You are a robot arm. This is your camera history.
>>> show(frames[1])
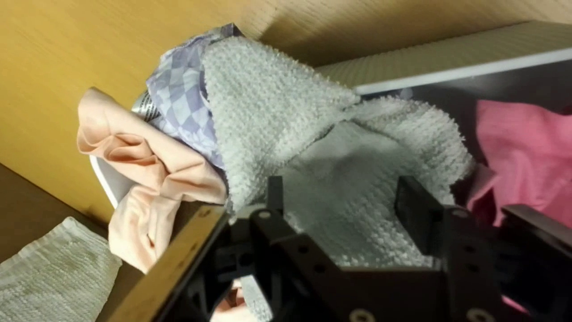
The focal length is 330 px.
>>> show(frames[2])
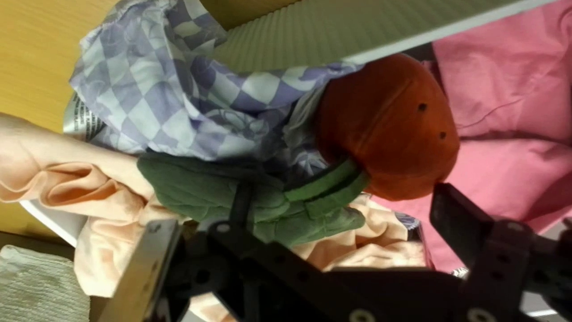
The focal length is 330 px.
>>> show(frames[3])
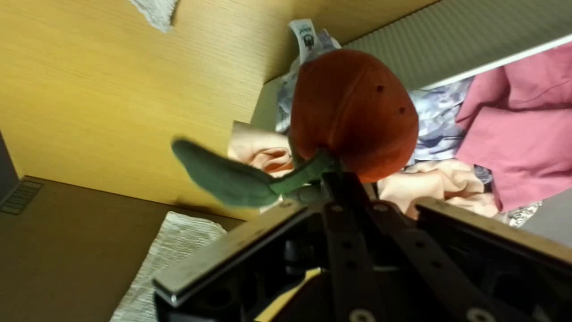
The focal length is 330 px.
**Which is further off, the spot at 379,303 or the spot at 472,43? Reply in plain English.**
From the camera's viewpoint, the farther of the spot at 379,303 and the spot at 472,43 is the spot at 472,43.

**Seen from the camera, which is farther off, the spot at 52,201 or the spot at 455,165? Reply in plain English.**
When the spot at 52,201 and the spot at 455,165 are compared by camera distance, the farther is the spot at 52,201.

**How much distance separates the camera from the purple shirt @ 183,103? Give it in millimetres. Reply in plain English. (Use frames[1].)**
The image puts the purple shirt @ 183,103 at a depth of 211 mm.

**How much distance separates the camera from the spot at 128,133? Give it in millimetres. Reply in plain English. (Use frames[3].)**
Relative to the camera, the spot at 128,133 sits at a depth of 552 mm.

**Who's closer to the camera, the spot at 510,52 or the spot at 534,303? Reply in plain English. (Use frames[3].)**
Weighing the spot at 510,52 against the spot at 534,303 for camera distance, the nearer is the spot at 534,303.

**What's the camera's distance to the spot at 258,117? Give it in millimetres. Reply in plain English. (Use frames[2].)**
Seen from the camera, the spot at 258,117 lies at a depth of 152 mm.

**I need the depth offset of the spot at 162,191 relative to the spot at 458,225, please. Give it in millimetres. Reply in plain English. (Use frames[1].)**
Along the viewing axis, the spot at 162,191 lies beyond the spot at 458,225 by 128 mm.

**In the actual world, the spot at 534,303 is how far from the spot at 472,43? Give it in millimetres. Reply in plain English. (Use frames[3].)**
The 3D distance between the spot at 534,303 and the spot at 472,43 comes to 246 mm.

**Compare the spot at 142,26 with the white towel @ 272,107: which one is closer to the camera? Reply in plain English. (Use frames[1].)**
Comparing the spot at 142,26 and the white towel @ 272,107, the smaller distance from the camera belongs to the white towel @ 272,107.

